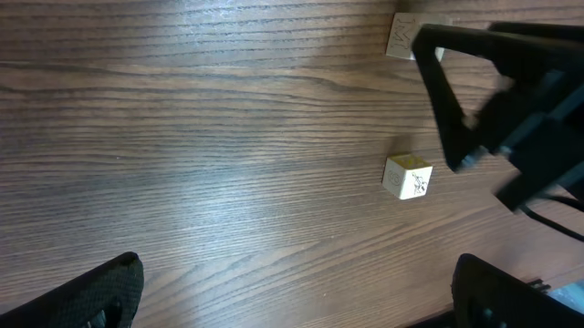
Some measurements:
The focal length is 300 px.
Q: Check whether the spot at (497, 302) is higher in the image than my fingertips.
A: no
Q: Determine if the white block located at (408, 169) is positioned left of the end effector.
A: no
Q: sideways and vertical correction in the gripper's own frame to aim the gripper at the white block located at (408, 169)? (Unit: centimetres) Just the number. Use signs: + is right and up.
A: (10.0, -4.4)
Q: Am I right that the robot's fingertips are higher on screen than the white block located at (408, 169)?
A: no
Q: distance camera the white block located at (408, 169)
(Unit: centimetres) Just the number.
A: 25.5
